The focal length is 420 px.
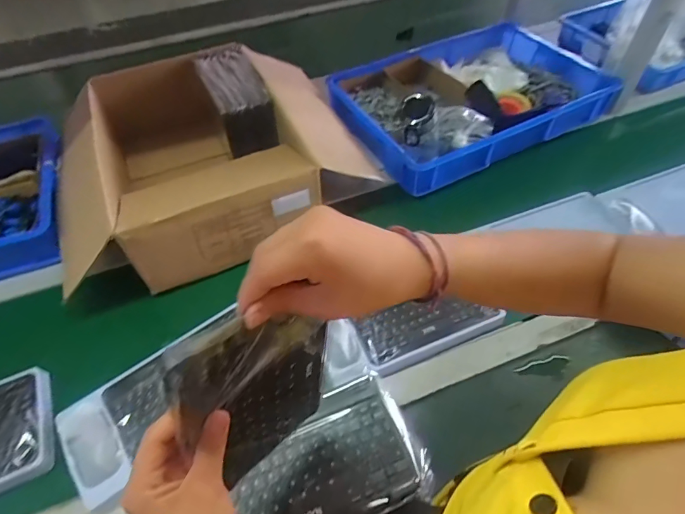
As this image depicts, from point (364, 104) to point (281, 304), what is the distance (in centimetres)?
92.1

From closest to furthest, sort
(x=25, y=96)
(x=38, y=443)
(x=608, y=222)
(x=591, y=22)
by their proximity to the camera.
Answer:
(x=38, y=443), (x=608, y=222), (x=591, y=22), (x=25, y=96)

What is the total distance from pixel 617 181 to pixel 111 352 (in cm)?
150.2

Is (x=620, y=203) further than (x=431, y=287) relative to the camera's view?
Yes

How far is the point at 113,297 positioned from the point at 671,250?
34.56 inches

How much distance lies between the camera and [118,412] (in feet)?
2.127

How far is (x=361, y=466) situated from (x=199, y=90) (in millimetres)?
905

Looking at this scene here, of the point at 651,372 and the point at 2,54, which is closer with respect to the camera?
the point at 651,372

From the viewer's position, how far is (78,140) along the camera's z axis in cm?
88.5

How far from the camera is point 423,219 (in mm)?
1040

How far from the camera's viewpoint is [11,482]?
0.609m

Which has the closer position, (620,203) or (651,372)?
(651,372)

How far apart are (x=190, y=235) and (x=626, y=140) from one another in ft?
4.066

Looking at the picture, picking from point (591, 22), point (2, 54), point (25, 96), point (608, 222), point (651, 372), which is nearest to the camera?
point (651, 372)

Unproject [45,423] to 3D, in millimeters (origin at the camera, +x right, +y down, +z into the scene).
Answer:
(-458, 258, 654)

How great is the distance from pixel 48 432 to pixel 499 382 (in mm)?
705

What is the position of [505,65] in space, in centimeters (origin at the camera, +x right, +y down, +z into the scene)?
(46.3, -54.4, 120.2)

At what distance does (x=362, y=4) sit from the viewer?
1.645 meters

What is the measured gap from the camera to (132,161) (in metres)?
1.067

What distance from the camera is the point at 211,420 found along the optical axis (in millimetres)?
305

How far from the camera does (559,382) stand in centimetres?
67.1

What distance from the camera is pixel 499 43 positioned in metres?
1.215

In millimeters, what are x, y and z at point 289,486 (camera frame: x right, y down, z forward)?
(-63, 272, 501)
